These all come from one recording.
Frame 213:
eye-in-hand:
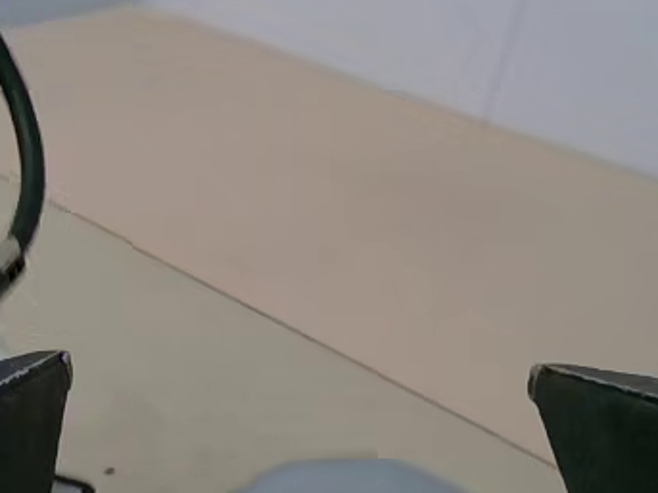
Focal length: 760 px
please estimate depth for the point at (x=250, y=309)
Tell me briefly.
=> It's roughly 0.386 m from the lens.
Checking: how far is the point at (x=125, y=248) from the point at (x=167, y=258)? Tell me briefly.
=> Looks like 0.025 m.
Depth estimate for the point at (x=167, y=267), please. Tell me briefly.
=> That's 0.403 m.
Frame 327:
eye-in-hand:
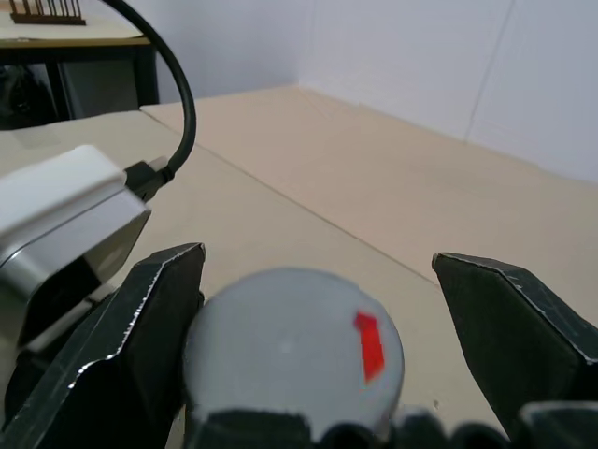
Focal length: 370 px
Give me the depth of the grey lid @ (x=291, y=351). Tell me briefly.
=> Close to 0.071 m.
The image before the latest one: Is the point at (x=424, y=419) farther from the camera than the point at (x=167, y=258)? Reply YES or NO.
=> NO
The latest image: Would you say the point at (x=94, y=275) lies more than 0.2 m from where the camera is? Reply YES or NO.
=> NO
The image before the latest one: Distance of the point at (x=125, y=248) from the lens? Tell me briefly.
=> That's 0.412 m.
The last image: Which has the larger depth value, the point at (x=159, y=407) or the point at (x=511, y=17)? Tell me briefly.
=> Probably the point at (x=511, y=17).
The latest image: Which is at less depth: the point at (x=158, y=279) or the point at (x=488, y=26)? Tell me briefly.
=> the point at (x=158, y=279)
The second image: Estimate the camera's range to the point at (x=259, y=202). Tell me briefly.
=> I'd say 0.392 m.
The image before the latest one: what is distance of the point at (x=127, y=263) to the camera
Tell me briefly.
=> That's 0.399 m.
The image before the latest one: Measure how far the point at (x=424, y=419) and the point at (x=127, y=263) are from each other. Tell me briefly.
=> That's roughly 0.177 m.
